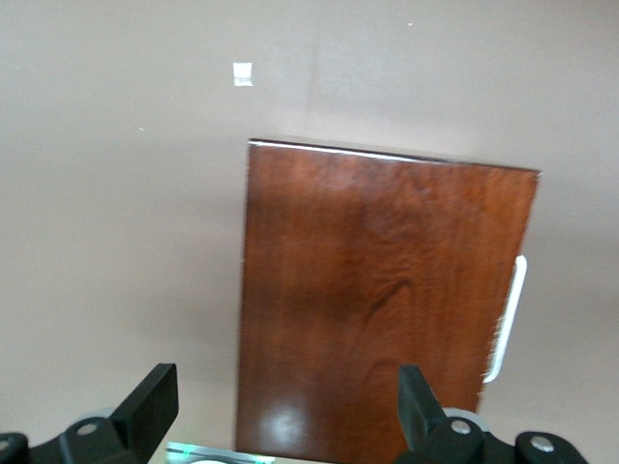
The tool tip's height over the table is 40 centimetres.
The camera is 54 centimetres above the table.
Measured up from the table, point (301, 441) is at 21 centimetres.
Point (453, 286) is 21 centimetres above the table.
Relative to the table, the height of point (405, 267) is 21 centimetres.
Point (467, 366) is 21 centimetres above the table.
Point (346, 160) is 21 centimetres above the table.
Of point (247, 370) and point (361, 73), point (361, 73) is lower.
